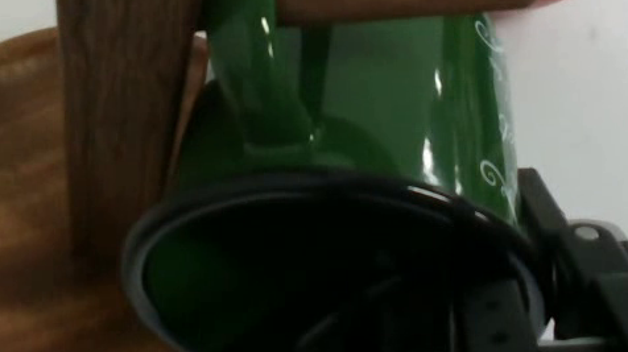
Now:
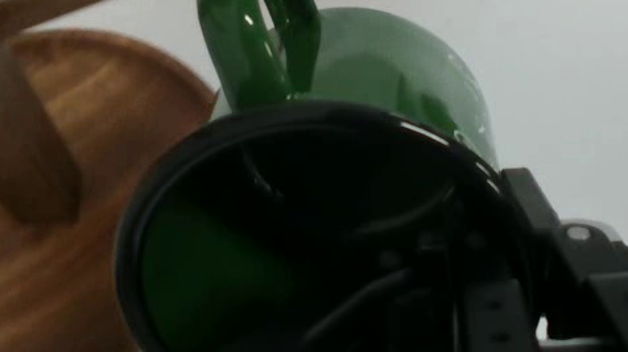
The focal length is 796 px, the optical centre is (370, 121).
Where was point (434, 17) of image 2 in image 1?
[573, 130]
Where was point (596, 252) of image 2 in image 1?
on the gripper
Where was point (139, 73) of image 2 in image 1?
hidden
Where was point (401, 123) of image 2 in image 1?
moved
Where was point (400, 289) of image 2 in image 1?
moved
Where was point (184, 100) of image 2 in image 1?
hidden
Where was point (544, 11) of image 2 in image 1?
out of view
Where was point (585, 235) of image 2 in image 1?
on the gripper
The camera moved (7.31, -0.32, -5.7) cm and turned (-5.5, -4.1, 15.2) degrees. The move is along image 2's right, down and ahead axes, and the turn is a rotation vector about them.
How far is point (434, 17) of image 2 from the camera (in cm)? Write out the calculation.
In image 1: (573, 130)
Lens distortion: small
With the camera's turn undone = (573, 130) rotated by (5.5, 4.1, -15.2) degrees = (621, -9)
Disparity in x = 621 - 434 = 187 px
Pixels from centre = 621 - 370 = 251 px
Depth = (focal length * move right - pixels from centre * move ahead) / disparity = (796 * 7.31 - 251 * (-5.7)) / 187 = (5818.76 - (-1430.7)) / 187 = 7249.46 / 187 = 38.8 cm
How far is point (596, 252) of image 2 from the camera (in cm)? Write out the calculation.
In image 1: it moves with the camera, so can't triangulate
Estimated depth ~ 14.4 cm
